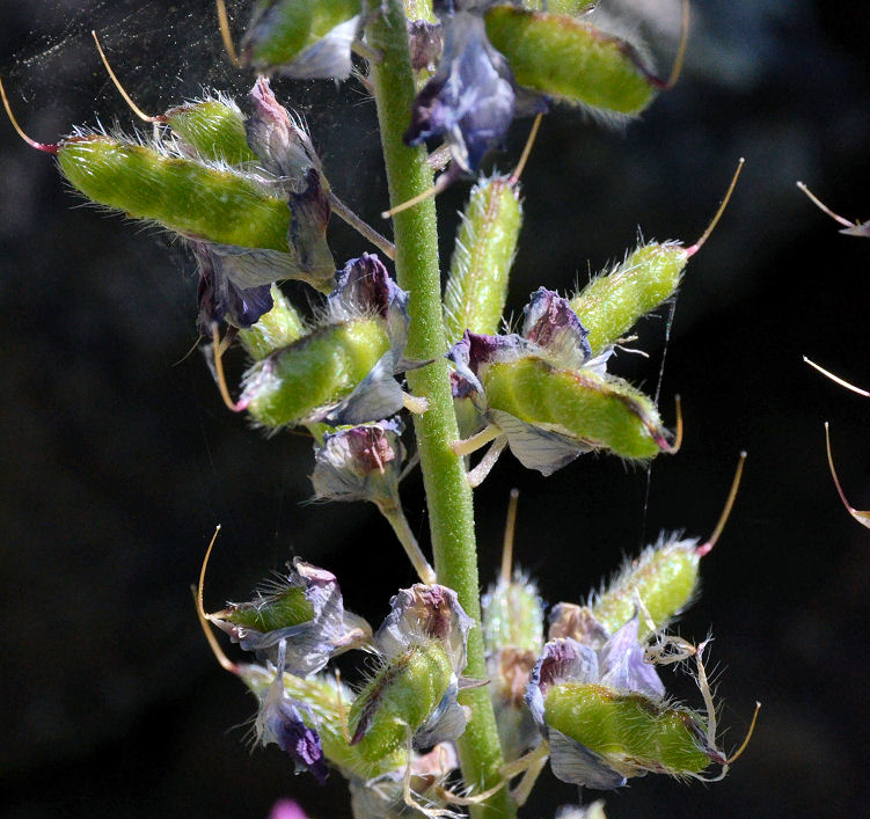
Question: The green seed pod at 176,192 and the seed pod at 511,646: which one is nearer to the camera? Reply in plain English.
Answer: the green seed pod

Question: distance the green seed pod at 176,192 and the seed pod at 511,646
Reply in plain English.
Answer: It comes to 0.047 m.

Question: What distance is the purple flower at 593,671 from the camera at? Reply in plain English.
Answer: Somewhere near 0.119 m.

Question: whats closer to the camera the point at 19,165 or the point at 451,550
Reply in plain English.
Answer: It looks like the point at 451,550 is nearer.

Question: Give an estimate of the distance between the purple flower at 593,671 and the point at 320,24. Reply in plain English.
Answer: Roughly 0.049 m in a straight line.

Question: Please tell me the depth of the point at 181,136 as seen from the camera. Reply in plain English.
Answer: It's roughly 0.114 m from the lens.

